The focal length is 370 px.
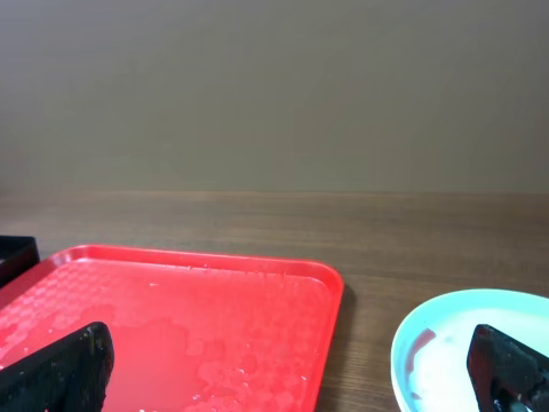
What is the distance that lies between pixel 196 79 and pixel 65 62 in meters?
0.26

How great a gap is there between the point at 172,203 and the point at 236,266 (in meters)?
0.28

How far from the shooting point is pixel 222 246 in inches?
20.39

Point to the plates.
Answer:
[523, 332]

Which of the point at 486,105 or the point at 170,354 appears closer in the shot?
the point at 170,354

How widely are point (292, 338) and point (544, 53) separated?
482 mm

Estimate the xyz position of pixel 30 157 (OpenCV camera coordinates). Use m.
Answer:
(-0.523, -0.104, 0.814)

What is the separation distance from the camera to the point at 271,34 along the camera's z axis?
0.56 metres

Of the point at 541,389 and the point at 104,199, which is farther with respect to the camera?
the point at 104,199

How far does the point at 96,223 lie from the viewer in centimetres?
64.2

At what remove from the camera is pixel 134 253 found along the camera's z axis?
50.4 centimetres

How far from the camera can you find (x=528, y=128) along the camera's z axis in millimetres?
508

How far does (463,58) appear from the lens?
0.49m

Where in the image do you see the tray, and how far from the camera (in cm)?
[214, 299], 40.9 cm

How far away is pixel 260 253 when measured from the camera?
0.49m

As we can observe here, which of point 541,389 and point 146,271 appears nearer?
point 541,389

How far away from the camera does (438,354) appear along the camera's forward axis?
293mm

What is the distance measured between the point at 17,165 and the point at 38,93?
19.8cm

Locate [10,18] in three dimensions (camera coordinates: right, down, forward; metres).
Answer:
(-0.469, -0.334, 0.676)
